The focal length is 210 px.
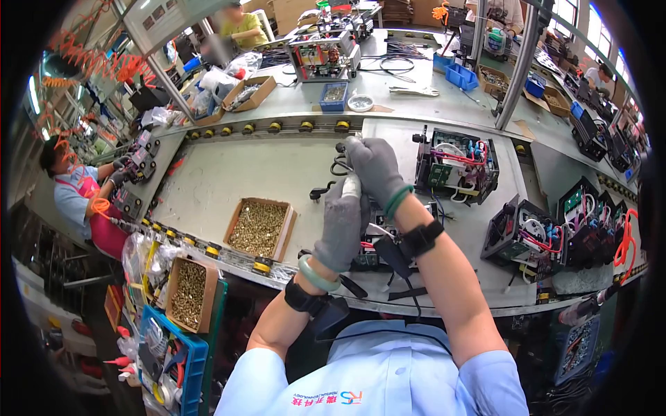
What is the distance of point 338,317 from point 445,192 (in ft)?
1.39

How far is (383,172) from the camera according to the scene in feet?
0.90

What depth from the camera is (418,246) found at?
0.851ft

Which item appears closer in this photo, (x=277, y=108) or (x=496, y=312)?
(x=496, y=312)

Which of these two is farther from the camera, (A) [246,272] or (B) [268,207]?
(B) [268,207]

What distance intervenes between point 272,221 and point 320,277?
1.415 ft

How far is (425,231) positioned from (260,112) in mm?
894

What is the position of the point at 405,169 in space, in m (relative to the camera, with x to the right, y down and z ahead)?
(0.227, -0.101, 0.611)

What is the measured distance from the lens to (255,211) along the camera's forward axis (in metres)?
0.70

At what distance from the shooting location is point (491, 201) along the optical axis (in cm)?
47.9

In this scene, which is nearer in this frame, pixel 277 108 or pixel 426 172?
pixel 426 172

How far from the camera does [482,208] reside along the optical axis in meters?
0.48

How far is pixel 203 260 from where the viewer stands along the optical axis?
576mm

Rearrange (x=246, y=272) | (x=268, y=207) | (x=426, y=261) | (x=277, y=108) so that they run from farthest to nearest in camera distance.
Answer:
1. (x=277, y=108)
2. (x=268, y=207)
3. (x=246, y=272)
4. (x=426, y=261)

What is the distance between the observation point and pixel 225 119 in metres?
0.93

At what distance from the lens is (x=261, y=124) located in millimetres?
858

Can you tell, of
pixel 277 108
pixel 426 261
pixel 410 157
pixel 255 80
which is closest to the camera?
pixel 426 261

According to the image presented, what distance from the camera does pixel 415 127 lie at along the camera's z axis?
0.67 metres

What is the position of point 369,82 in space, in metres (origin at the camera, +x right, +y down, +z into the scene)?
(0.176, -0.545, 0.845)

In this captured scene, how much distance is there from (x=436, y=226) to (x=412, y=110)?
1.990ft

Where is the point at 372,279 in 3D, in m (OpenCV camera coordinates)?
(0.101, 0.185, 0.480)

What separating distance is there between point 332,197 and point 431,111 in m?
0.64

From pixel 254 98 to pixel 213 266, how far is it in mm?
741
